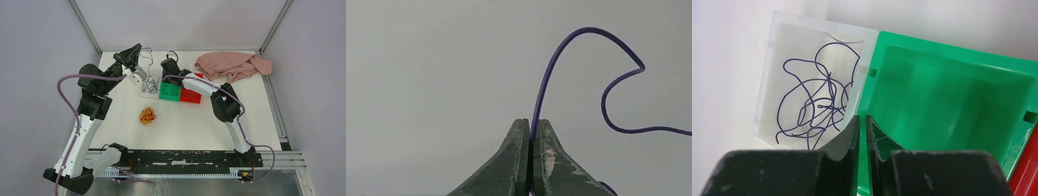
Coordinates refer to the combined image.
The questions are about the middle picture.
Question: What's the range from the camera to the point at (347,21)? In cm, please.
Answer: 59.5

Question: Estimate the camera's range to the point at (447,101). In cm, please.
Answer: 62.8

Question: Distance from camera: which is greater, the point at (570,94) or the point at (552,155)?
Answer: point at (570,94)

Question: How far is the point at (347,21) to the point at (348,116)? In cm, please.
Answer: 14.5

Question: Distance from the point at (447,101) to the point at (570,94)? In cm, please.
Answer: 20.3

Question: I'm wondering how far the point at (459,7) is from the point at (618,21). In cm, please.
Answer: 26.7

